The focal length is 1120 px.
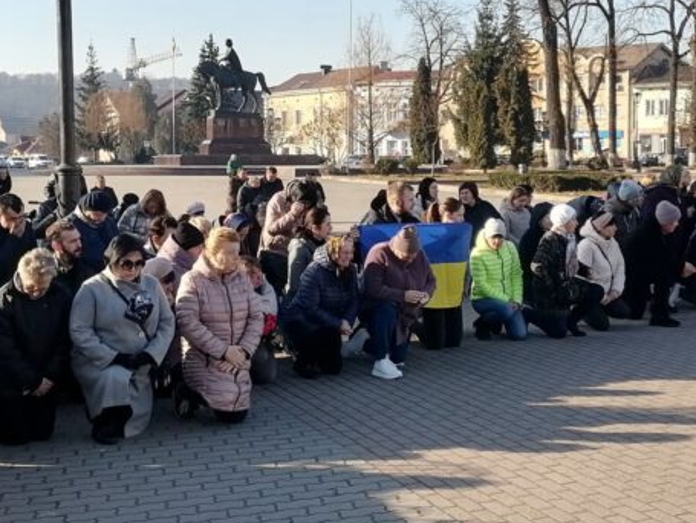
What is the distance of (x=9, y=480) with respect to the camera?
7448 millimetres

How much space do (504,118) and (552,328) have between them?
43.4 m

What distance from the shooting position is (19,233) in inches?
415

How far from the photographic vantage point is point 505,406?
30.3ft

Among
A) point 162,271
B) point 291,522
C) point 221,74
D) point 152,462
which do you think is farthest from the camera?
point 221,74

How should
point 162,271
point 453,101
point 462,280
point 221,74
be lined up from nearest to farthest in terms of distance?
point 162,271 < point 462,280 < point 221,74 < point 453,101

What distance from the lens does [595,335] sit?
41.3 feet

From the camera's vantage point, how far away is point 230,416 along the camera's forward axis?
8.82 m

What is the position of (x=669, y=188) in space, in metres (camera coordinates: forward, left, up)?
(13.82, -4.04, 0.91)

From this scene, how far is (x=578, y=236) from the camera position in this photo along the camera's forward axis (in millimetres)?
12857

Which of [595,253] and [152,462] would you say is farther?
[595,253]

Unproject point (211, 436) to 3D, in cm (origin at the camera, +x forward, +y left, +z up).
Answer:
(851, 102, -131)

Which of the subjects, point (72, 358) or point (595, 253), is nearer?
point (72, 358)

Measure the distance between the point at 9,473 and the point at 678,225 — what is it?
878cm

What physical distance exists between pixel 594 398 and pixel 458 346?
109 inches

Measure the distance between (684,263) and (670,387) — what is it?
4458 millimetres

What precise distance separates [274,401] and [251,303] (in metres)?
1.04

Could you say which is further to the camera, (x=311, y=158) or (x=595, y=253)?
(x=311, y=158)

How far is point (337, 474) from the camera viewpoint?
7.41 metres

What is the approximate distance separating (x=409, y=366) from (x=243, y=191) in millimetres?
6926

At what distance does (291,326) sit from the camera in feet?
34.7

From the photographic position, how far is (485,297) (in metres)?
12.5

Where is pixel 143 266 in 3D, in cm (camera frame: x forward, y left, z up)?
(859, 155, -4)
